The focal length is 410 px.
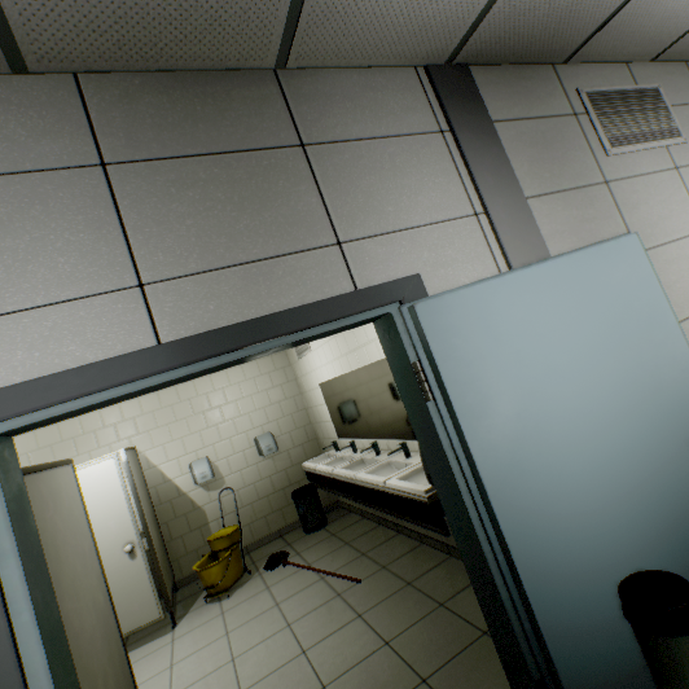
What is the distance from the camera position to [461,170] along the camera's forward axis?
85.2 inches

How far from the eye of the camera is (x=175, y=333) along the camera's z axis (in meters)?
1.50

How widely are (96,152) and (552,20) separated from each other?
7.92 ft

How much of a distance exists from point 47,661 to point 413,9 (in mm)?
2724

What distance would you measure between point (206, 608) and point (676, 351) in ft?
16.6

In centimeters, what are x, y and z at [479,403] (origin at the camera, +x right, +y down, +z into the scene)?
(58, 25, 177)

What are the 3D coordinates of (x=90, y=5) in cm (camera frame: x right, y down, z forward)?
(-84, -112, 133)

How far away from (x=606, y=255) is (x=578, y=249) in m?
0.14

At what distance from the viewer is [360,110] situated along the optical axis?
2.01 m

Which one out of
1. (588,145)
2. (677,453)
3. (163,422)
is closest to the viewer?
(677,453)

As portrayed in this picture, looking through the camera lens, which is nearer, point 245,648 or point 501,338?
point 501,338

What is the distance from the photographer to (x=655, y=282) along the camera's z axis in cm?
219

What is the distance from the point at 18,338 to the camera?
52.3 inches

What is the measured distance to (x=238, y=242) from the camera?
1651 millimetres

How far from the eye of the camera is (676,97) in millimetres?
3123

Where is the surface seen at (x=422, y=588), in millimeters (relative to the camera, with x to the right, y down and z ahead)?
(653, 2021, 3518)

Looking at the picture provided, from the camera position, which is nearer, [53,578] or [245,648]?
[53,578]

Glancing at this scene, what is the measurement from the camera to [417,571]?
3812 mm

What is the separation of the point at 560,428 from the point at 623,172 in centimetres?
191

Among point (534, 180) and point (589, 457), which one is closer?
point (589, 457)

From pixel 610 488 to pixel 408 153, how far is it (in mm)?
1838

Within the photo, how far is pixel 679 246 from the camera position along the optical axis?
272 centimetres

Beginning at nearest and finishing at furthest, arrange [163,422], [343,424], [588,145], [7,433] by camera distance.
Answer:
1. [7,433]
2. [588,145]
3. [343,424]
4. [163,422]
